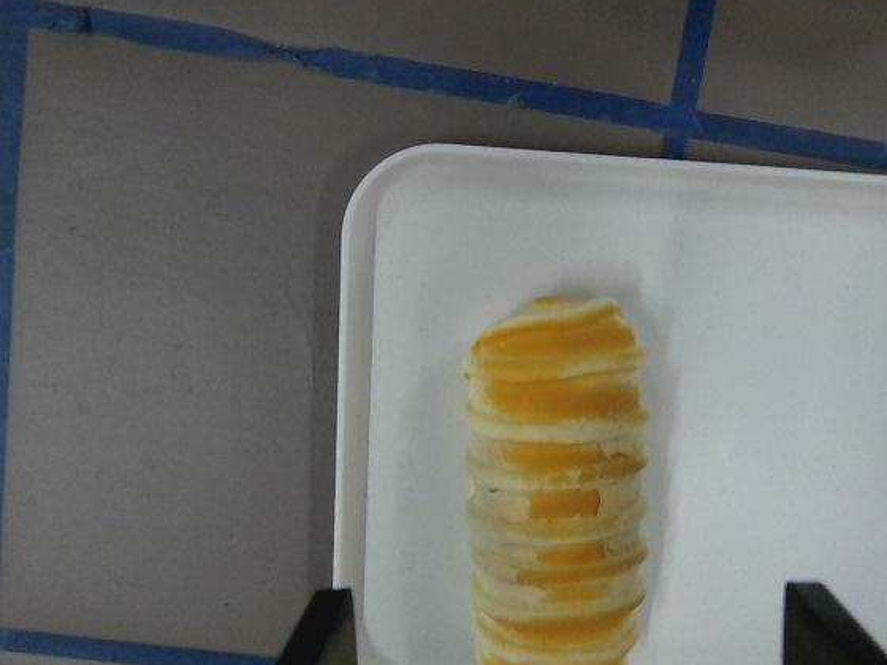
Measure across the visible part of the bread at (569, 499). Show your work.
Physical size ≈ 6.3 cm
Endpoints: (470, 501), (642, 498)
Apparent size = √((642 − 470)² + (501 − 498)²) = 172 px
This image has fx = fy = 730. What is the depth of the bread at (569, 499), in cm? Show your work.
Depth = focal length × physical size ÷ apparent size = 730 × 6.3 ÷ 172 = 26.7 cm
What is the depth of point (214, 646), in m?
0.298
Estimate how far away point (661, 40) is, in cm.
26.6
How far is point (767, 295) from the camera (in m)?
0.284
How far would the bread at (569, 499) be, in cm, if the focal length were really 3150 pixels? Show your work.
Depth = focal length × physical size ÷ apparent size = 3150 × 6.3 ÷ 172 = 115.4 cm
